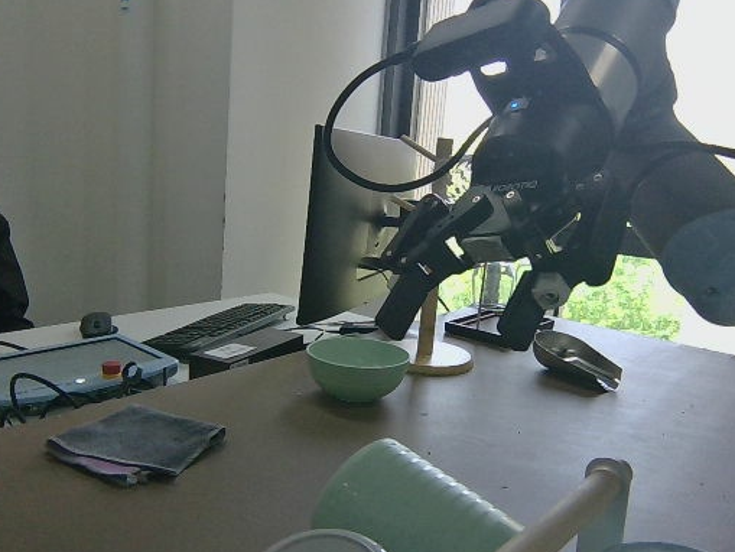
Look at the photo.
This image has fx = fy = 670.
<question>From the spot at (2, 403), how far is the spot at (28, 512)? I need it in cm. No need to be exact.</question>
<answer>That's roughly 48 centimetres.</answer>
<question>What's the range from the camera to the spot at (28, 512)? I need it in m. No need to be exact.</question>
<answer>Somewhere near 0.54 metres.</answer>
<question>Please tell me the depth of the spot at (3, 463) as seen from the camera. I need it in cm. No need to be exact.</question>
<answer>Somewhere near 62 centimetres.</answer>
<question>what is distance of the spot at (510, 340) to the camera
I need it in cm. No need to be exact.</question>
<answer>Roughly 42 centimetres from the viewpoint.</answer>
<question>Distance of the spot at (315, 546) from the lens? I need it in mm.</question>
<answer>Maybe 236 millimetres.</answer>
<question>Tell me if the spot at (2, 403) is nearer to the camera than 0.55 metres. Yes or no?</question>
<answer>No</answer>
